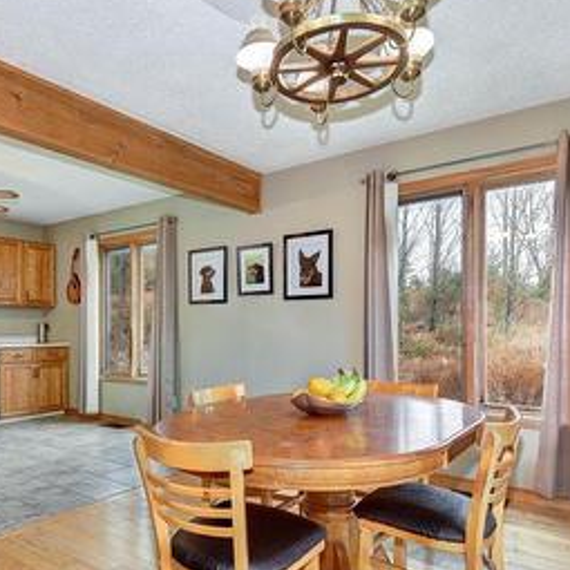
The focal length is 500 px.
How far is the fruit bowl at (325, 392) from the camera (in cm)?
211.1
